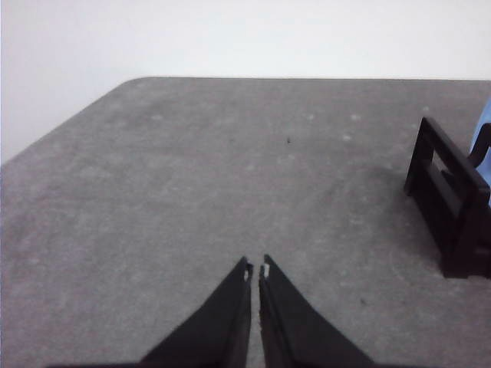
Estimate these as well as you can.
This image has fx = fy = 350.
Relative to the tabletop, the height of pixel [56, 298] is 0.0 inches.
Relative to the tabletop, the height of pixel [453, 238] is 1.2 inches.
